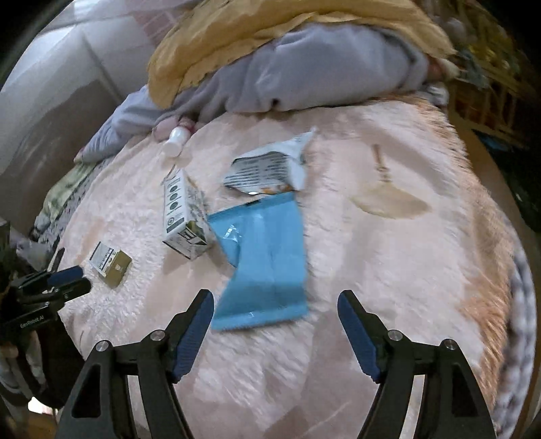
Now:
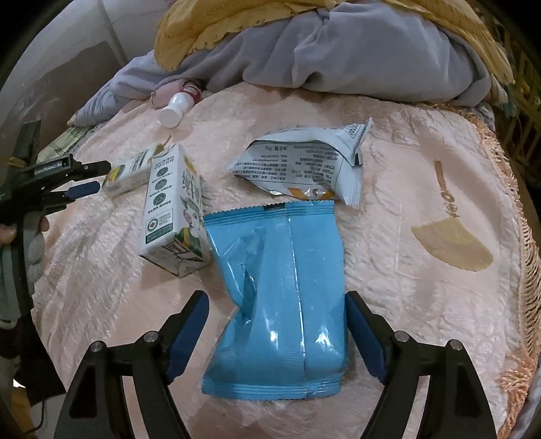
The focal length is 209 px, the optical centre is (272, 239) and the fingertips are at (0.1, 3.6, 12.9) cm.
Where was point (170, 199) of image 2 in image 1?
[181, 205]
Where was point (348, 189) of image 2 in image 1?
[298, 180]
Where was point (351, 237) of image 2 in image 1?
[305, 212]
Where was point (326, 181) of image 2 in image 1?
[284, 178]
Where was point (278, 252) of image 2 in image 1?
[258, 230]
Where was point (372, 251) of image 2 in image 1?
[321, 219]
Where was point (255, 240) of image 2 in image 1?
[242, 225]
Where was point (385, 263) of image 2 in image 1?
[331, 225]
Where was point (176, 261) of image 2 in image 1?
[188, 246]
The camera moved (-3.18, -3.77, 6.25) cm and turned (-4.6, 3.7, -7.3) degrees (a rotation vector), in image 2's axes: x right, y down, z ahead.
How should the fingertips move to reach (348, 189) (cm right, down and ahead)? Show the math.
Match in image 1: (298, 180)
Lens distortion: small
Without the rotation = (298, 180) rotated by (4.6, -3.7, 7.3) degrees = (293, 165)
Shift in x = 293 - 348 = -55 px
Pixels from centre = 293 - 272 = 21 px
Depth = (focal length * move right - pixels from centre * move ahead) / shift = (209 * (-3.18) - 21 * 6.25) / (-55) = (-664.62 - 131.25) / (-55) = -795.87 / (-55) = 14.5 cm
Right of the camera ~ 5.6 cm
Down from the camera ~ -3.7 cm
Offset = (right, down, depth) - fingertips = (5.6, -3.7, 14.5) - (0.1, 3.6, 12.9) = (5.5, -7.3, 1.6) cm
Would closing now pinch that exact spot? no
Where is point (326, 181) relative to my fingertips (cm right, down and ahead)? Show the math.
Match in image 1: (284, 178)
Lens distortion: small
Without the rotation = (284, 178) rotated by (4.6, -3.7, 7.3) degrees = (280, 161)
Shift in x = 280 - 326 = -46 px
Pixels from centre = 280 - 272 = 8 px
Depth = (focal length * move right - pixels from centre * move ahead) / shift = (209 * (-3.18) - 8 * 6.25) / (-46) = (-664.62 - 50) / (-46) = -714.62 / (-46) = 15.5 cm
Right of the camera ~ 4.2 cm
Down from the camera ~ -4.5 cm
Offset = (right, down, depth) - fingertips = (4.2, -4.5, 15.5) - (0.1, 3.6, 12.9) = (4.1, -8.1, 2.6) cm
Would closing now pinch that exact spot? no
